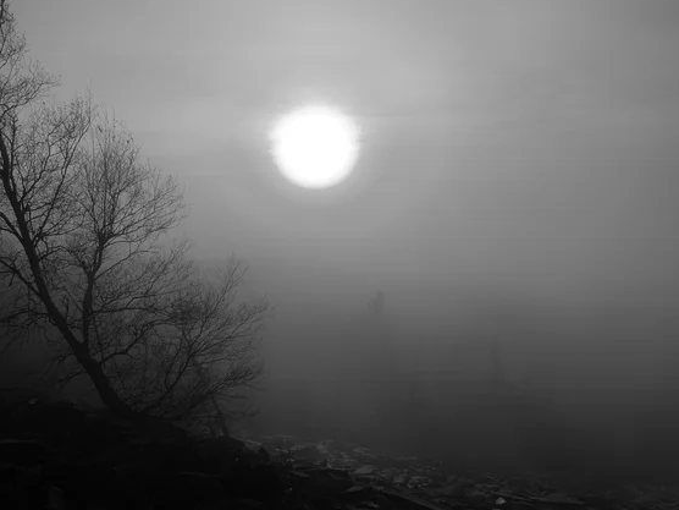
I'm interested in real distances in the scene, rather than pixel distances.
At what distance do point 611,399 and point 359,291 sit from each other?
114 feet

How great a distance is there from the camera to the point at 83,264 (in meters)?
10.7

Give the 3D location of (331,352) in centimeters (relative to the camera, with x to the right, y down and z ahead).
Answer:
(-91, 1121, 5091)

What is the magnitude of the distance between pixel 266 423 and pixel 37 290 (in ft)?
95.9

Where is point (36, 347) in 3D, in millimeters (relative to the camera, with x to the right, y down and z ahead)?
(-18288, 5604, 26637)

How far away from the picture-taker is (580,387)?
5141 centimetres

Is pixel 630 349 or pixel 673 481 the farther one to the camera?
pixel 630 349

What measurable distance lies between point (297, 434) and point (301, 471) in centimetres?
2613

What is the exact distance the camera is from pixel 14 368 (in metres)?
21.9

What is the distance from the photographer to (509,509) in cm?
1538

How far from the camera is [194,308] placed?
12203 mm

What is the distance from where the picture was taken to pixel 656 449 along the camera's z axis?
3875 centimetres

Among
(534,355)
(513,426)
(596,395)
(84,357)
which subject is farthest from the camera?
(534,355)

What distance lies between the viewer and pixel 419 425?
38961 mm

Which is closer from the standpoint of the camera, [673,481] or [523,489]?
[523,489]

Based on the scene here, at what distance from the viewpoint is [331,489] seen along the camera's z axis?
1030 cm

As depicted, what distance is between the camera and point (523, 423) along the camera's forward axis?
133 feet

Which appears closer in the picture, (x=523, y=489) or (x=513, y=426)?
(x=523, y=489)

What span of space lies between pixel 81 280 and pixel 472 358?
4870 cm

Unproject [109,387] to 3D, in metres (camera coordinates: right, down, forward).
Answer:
(-5.76, 3.31, 11.08)

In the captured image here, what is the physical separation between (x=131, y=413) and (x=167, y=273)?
370 cm

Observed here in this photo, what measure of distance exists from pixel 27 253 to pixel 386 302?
57093 mm

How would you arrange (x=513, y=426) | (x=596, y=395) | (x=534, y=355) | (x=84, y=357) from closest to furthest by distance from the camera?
1. (x=84, y=357)
2. (x=513, y=426)
3. (x=596, y=395)
4. (x=534, y=355)
